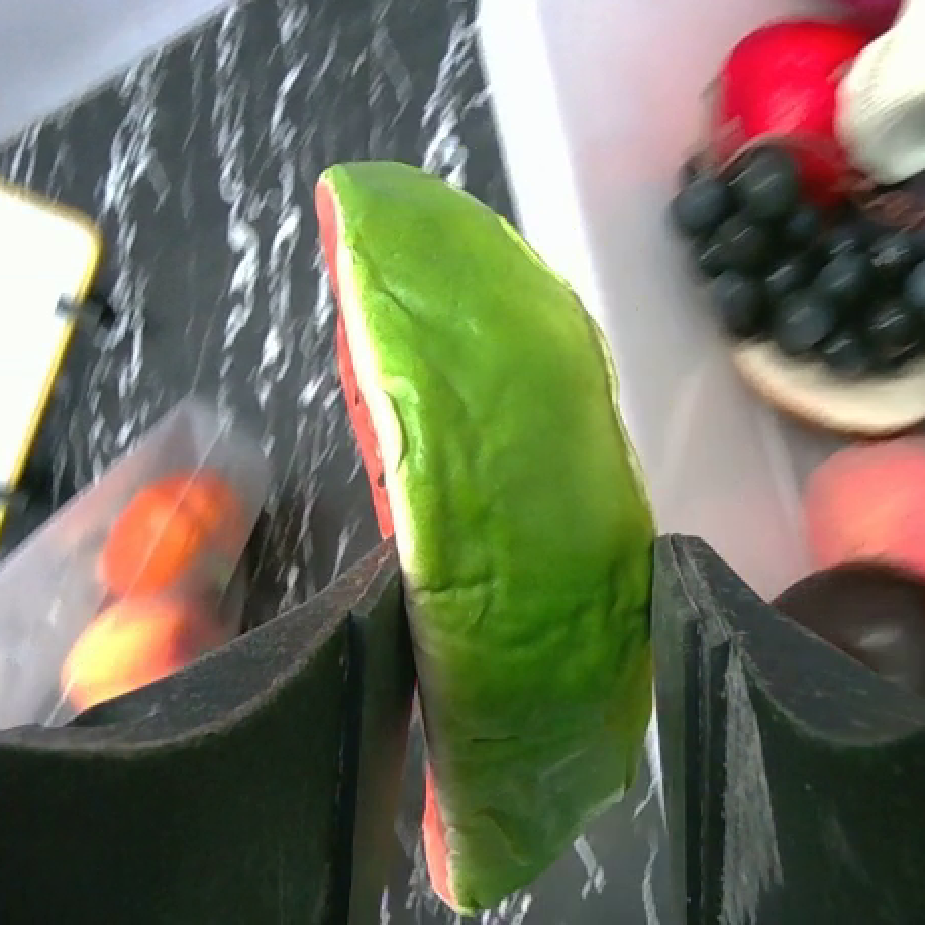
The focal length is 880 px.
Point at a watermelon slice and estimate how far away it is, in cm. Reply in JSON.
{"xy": [477, 374], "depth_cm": 12.6}
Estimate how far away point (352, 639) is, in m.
0.10
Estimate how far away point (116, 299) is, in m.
0.63
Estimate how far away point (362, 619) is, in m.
0.10
